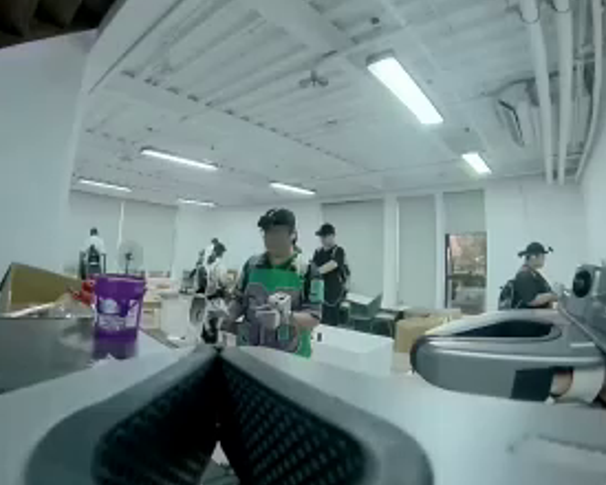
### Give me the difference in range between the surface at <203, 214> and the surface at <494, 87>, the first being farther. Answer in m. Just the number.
2.84

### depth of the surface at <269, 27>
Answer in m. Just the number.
1.99

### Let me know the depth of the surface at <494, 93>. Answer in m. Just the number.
2.83

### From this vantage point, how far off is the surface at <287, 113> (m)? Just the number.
3.41

